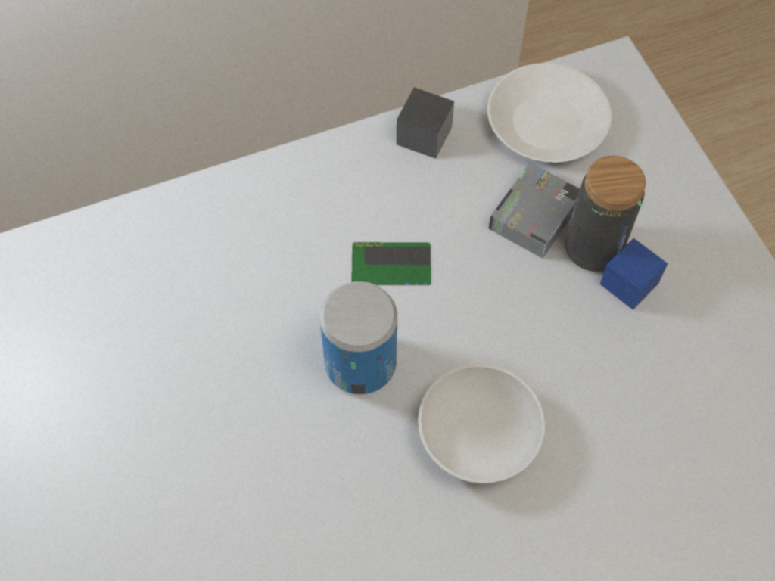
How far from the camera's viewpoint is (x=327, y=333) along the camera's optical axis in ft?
3.357

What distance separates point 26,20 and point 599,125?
684mm

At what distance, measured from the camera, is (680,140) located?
126.5cm

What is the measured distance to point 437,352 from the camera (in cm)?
113.4

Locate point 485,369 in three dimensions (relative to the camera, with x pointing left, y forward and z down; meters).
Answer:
(-0.098, 1.092, 0.079)

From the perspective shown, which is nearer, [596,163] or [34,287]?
[596,163]

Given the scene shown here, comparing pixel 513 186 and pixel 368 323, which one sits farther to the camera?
pixel 513 186

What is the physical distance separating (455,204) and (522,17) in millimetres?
551

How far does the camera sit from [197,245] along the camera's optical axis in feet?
3.919

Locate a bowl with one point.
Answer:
[481, 424]

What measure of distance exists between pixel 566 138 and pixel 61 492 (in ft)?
2.198

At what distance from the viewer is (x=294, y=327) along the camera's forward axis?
45.15 inches

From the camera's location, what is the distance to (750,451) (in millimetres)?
1084

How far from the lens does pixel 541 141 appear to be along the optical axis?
4.127ft

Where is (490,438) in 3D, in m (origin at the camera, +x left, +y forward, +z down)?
(-0.101, 1.085, 0.146)

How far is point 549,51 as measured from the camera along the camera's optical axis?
2360 mm

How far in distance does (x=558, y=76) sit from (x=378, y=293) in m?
0.412

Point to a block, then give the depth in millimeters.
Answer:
[633,273], 1128 millimeters
